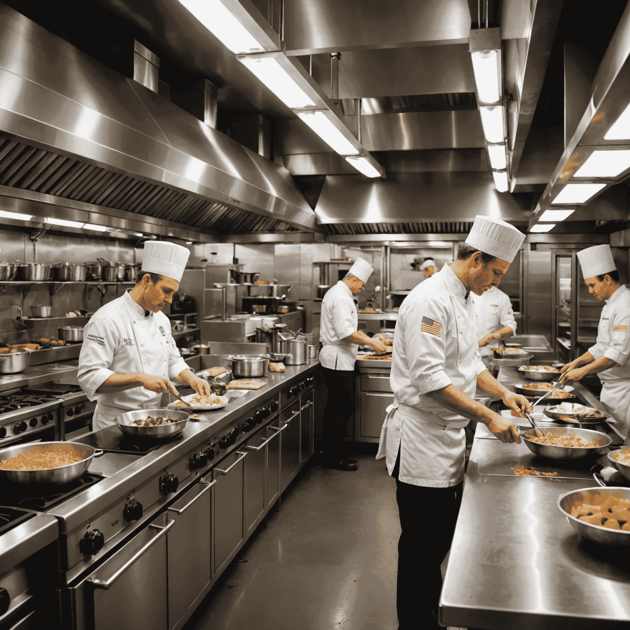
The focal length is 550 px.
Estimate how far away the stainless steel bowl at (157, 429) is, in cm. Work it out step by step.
Endpoints: (114, 420), (187, 420)
Actual size ≈ 31.4 cm
Size in pixels = 187 - 114 = 73 px
Distance = focal length * actual size / size in pixels = 550 * 31.4 / 73 = 236.6 cm
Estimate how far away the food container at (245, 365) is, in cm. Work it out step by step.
Endpoints: (227, 360), (269, 360)
Actual size ≈ 33.2 cm
Size in pixels = 269 - 227 = 42 px
Distance = focal length * actual size / size in pixels = 550 * 33.2 / 42 = 434.8 cm
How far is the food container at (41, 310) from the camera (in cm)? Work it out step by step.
Endpoints: (30, 309), (53, 309)
Actual size ≈ 20.3 cm
Size in pixels = 53 - 30 = 23 px
Distance = focal length * actual size / size in pixels = 550 * 20.3 / 23 = 485.4 cm
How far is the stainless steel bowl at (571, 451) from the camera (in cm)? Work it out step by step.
Endpoints: (520, 436), (611, 438)
Actual size ≈ 34.7 cm
Size in pixels = sqrt((611 - 520)^2 + (438 - 436)^2) = 91 px
Distance = focal length * actual size / size in pixels = 550 * 34.7 / 91 = 209.7 cm
